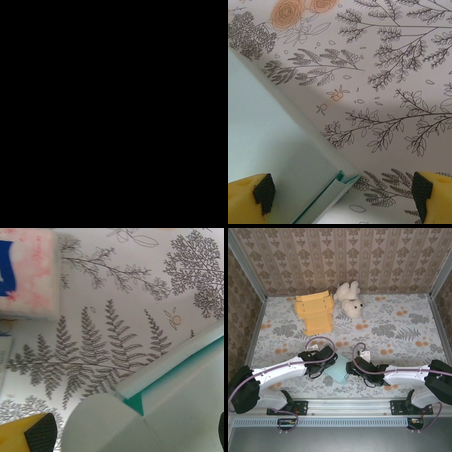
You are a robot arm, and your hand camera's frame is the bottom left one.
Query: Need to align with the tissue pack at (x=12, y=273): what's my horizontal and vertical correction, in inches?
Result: left: 2.8 and up: 2.5
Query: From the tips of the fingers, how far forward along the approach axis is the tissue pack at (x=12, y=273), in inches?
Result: 2.0
